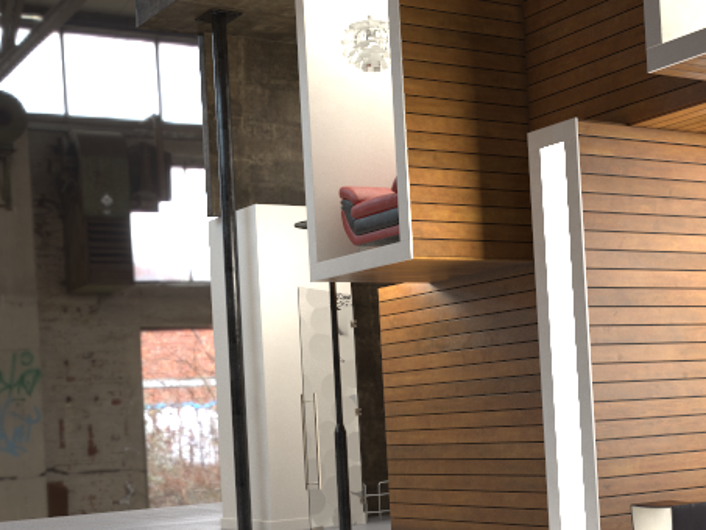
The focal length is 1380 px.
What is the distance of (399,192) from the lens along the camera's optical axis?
34.2 ft

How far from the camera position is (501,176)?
1078 cm

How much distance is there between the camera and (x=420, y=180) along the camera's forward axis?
10407 mm

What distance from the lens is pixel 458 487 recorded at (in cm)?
1176

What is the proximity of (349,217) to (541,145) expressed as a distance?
203 cm

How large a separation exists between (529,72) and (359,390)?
5.04 meters

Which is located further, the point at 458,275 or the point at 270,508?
the point at 270,508

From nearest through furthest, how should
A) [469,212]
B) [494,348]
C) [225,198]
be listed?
[469,212], [494,348], [225,198]

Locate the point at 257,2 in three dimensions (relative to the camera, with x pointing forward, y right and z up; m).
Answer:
(13.59, -0.88, 2.48)

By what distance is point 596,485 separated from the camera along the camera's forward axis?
941 centimetres

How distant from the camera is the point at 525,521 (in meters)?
10.9

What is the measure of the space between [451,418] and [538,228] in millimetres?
2488

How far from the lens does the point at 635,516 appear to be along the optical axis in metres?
8.95

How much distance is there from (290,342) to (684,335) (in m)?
4.85

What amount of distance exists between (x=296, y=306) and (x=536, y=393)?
144 inches

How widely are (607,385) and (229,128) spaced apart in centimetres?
564

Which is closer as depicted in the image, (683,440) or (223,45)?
(683,440)

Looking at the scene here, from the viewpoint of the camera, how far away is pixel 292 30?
14.6m

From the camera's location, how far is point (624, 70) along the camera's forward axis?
32.8ft

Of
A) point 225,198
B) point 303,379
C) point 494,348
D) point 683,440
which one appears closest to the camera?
point 683,440

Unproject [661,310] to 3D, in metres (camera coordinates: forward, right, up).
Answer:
(9.89, 2.24, -0.33)

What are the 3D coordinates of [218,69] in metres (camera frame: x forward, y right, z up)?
(13.88, -1.28, 1.89)

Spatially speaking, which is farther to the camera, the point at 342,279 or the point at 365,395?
the point at 365,395
